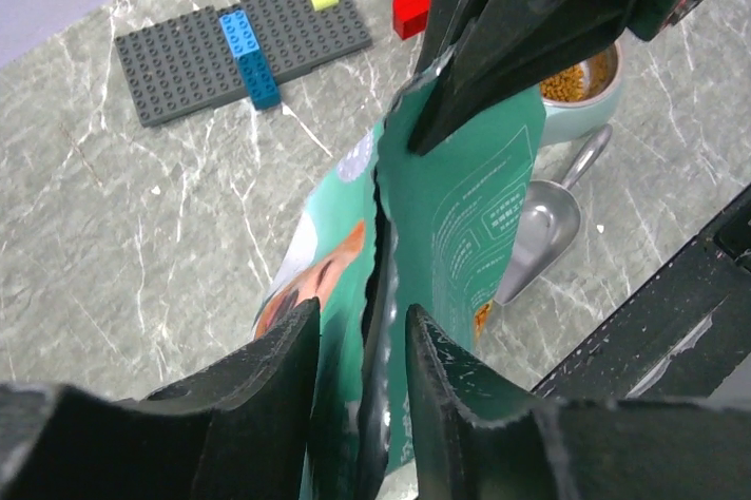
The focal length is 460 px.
| forward TCP travel left to the scoop (metres) | 0.271 |
| required lateral move for the scoop | right |
